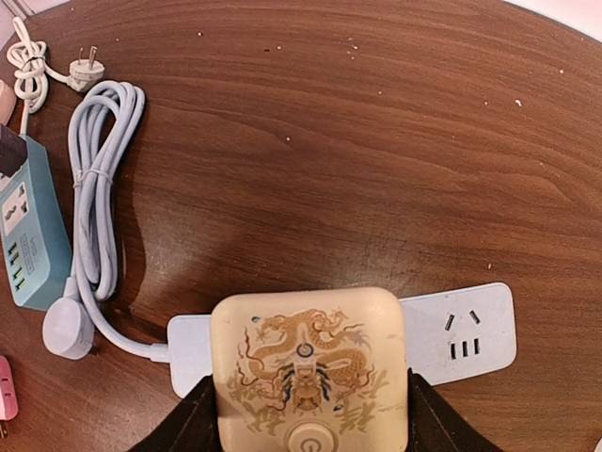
Operator: Someone who gets it right says the pale power strip is on which side of the gripper in the camera view, right or left?
(A) right
(B) left
Robot: A
Operator: Pulled directly away from the camera, would the pale power strip lead the way ahead of the beige cube plug?
(A) yes
(B) no
Robot: A
Operator: Would the pale power strip be on the right or left hand side of a person looking over the camera's shoulder?
(A) right
(B) left
Robot: A
Operator: Which would a tape measure from the camera show a smaller reading for, the pale power strip or the beige cube plug?
(A) the beige cube plug
(B) the pale power strip
Robot: A
